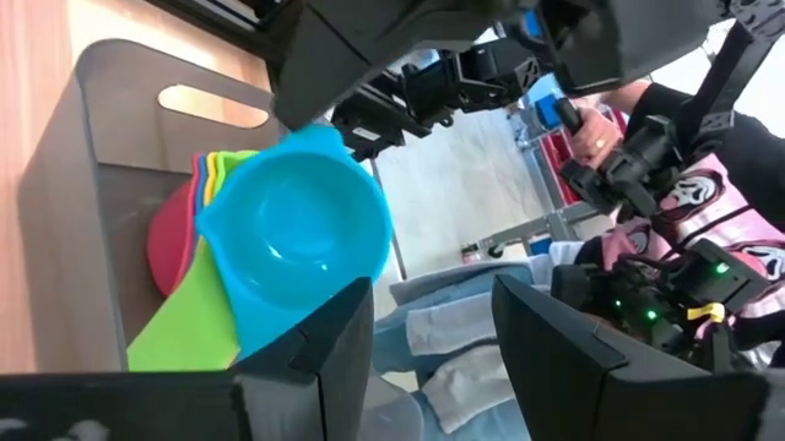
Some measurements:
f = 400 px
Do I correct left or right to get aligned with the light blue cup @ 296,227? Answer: Left
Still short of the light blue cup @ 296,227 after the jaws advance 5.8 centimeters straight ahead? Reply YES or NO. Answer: NO
